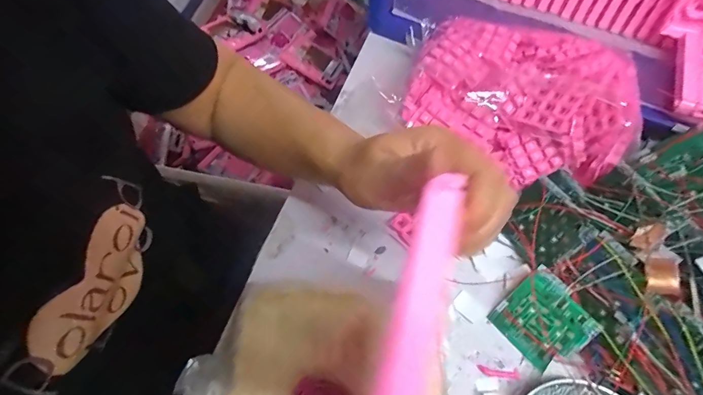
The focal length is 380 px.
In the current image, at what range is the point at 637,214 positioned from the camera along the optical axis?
12.96 inches

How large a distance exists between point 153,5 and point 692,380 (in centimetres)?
53.0

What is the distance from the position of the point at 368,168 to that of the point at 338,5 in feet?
3.683

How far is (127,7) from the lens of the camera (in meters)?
0.321

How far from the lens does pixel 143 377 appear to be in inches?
14.29

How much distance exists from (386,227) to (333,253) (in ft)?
0.210

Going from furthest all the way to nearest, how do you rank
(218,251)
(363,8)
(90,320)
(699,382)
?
(363,8) → (218,251) → (699,382) → (90,320)

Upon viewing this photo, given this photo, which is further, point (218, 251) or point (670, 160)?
point (218, 251)

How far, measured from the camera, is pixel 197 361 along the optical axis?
322 mm

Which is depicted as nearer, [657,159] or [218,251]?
[657,159]

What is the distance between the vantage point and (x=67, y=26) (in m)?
0.313

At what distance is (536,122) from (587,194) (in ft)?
0.277

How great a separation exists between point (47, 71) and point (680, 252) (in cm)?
53.6

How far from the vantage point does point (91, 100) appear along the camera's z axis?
13.01 inches

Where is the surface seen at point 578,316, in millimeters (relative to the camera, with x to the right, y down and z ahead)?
(206, 108, 343)

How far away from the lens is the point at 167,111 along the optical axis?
351mm

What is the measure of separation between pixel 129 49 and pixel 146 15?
0.033 m

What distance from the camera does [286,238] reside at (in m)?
0.405

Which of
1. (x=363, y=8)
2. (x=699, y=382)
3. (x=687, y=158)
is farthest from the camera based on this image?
(x=363, y=8)

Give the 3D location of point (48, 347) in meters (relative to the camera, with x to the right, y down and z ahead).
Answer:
(-0.170, 0.085, 0.218)

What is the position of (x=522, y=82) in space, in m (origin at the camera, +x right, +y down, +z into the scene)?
(0.177, -0.119, 0.391)

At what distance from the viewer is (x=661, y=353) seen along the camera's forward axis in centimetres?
30.6

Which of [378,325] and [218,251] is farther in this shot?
[218,251]
